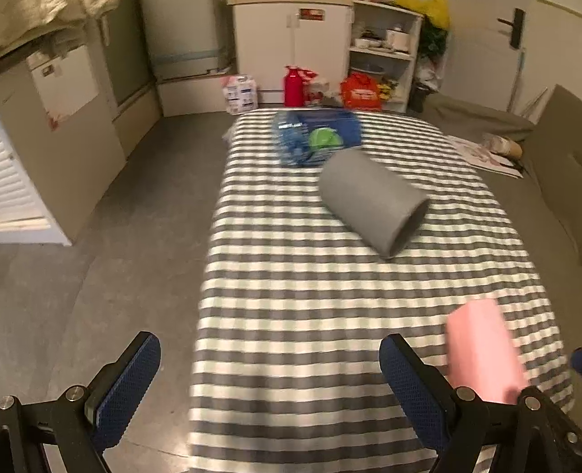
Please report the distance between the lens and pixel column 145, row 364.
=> Around 8.5 cm.
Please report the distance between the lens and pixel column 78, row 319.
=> Around 69.9 cm.
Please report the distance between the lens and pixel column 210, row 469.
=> Around 13.4 cm.
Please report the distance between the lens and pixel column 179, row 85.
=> Around 155.5 cm.
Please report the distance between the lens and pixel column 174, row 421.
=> Around 54.7 cm.
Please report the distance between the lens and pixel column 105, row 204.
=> Around 108.6 cm.
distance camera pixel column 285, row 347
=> Around 20.2 cm.
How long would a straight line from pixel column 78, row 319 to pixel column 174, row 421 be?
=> Around 48.7 cm.
